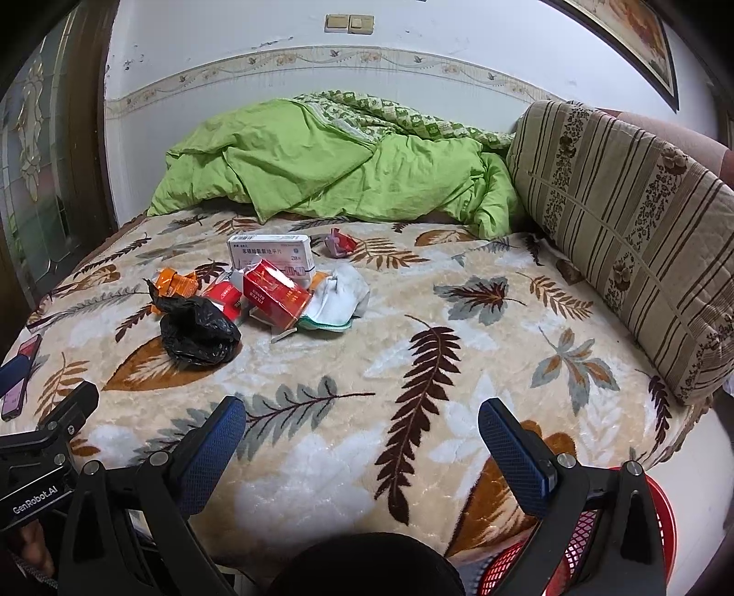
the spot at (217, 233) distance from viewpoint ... 21.5 in
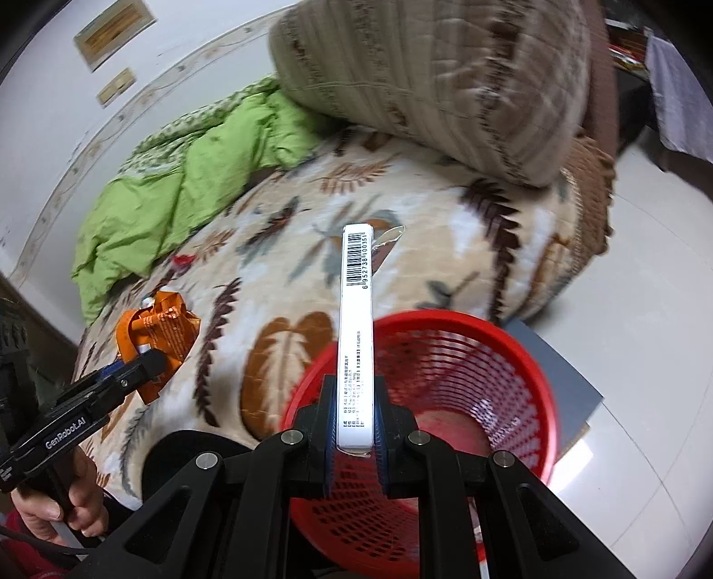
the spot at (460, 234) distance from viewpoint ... 11.3 in
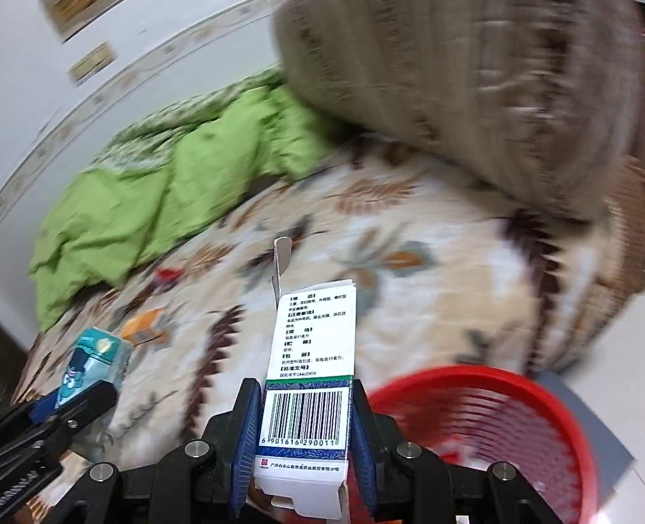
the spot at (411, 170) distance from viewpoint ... 21.2 in
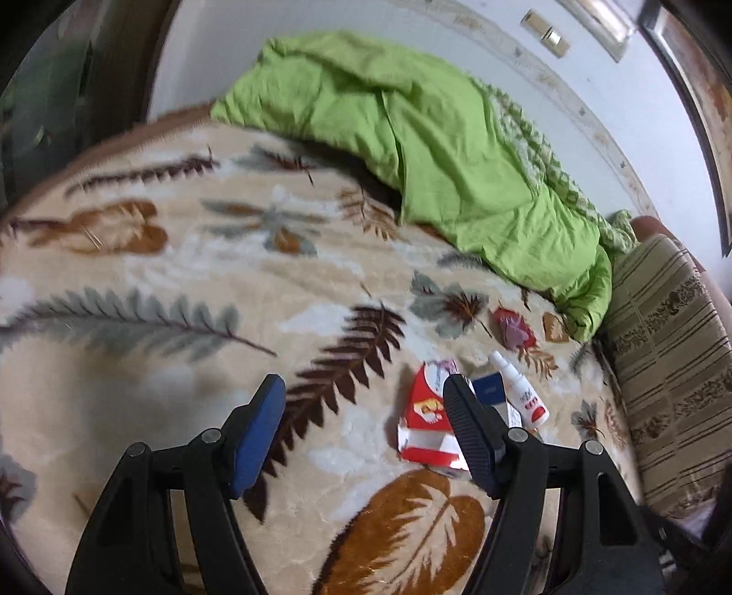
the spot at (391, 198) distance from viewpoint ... 19.2 in
